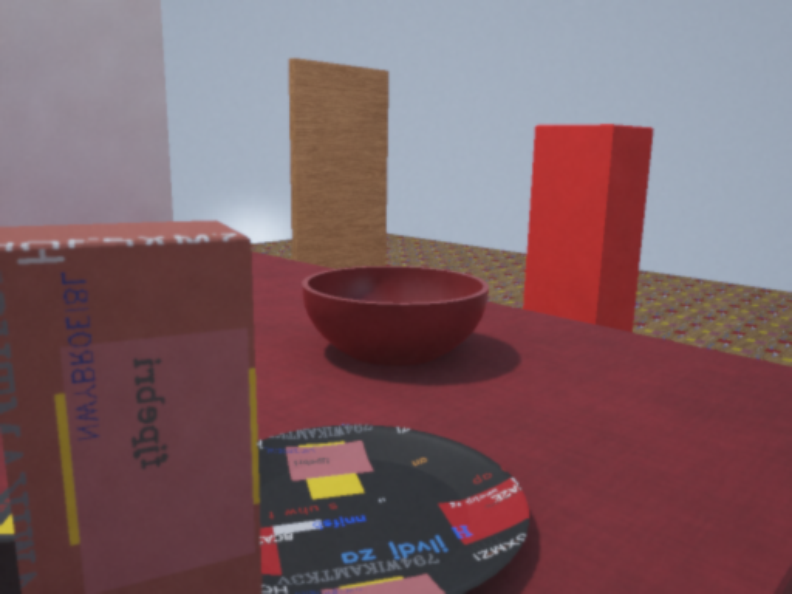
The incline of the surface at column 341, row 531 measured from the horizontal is 0°.
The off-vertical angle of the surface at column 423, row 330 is 18°.
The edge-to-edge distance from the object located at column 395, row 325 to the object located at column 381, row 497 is 112 millimetres.
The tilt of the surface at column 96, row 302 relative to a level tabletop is 90°.
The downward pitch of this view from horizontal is 13°.
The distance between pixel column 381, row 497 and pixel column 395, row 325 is 180 millimetres.
